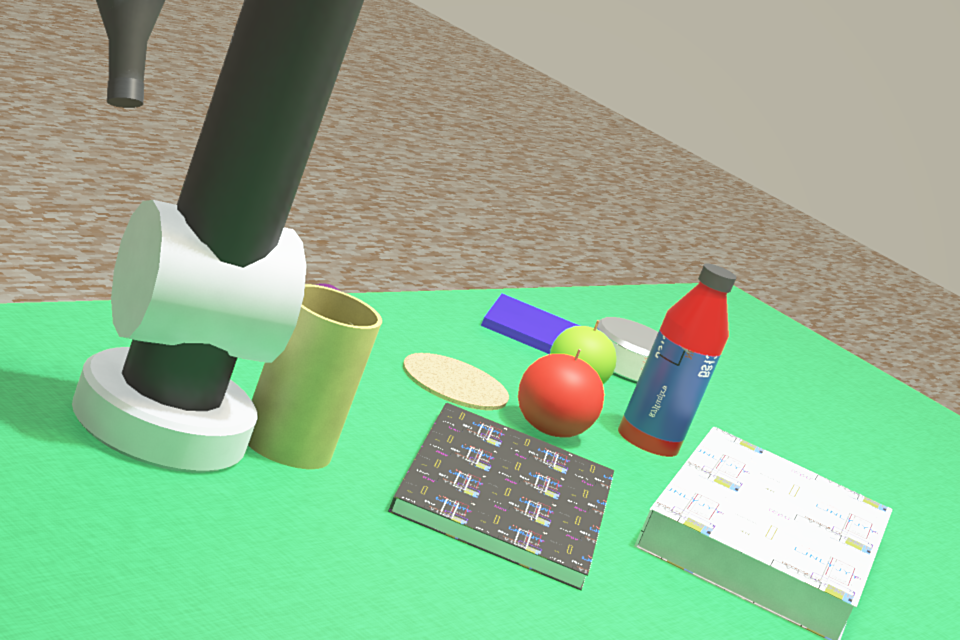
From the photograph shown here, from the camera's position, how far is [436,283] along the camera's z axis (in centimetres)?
431.9

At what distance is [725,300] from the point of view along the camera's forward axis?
162.9 cm

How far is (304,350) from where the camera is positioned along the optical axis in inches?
52.66

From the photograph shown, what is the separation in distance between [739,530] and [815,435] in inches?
16.53

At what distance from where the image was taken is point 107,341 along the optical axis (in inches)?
57.30

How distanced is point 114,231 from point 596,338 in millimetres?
2332

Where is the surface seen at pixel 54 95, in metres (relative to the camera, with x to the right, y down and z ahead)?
(-1.024, -0.540, 4.612)

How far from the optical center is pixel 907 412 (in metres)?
2.047

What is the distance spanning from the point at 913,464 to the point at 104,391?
0.911 m

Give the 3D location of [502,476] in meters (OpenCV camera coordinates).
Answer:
(0.017, 0.119, 1.452)

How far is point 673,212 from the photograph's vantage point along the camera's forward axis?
5795 millimetres

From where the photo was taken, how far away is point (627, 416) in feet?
5.455

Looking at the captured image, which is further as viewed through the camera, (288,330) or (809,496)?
(809,496)

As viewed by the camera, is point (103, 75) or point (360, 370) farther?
point (103, 75)

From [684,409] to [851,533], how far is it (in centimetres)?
18.4

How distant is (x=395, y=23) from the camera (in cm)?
699.8

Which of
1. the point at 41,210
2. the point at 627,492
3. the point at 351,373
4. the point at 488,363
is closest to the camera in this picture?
the point at 351,373
